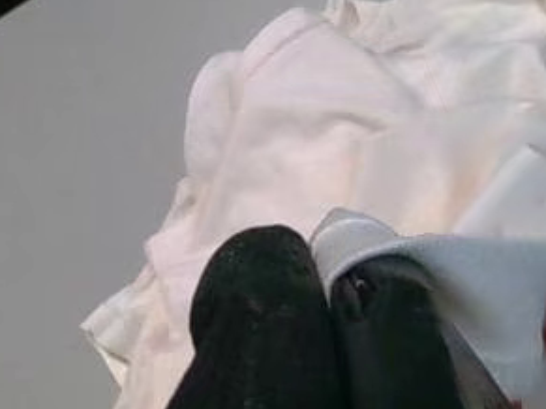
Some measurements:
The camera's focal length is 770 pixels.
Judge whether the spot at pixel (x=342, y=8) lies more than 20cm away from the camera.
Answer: yes
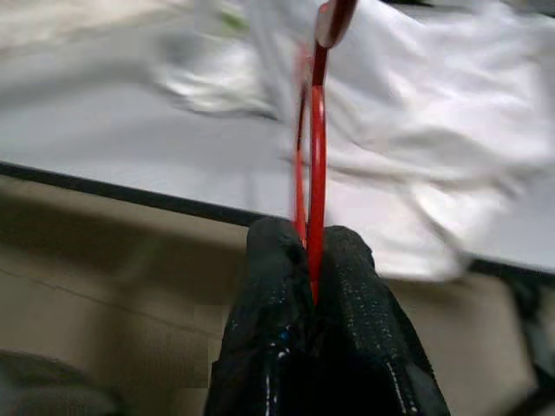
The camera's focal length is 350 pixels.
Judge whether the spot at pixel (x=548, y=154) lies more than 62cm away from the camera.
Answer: no
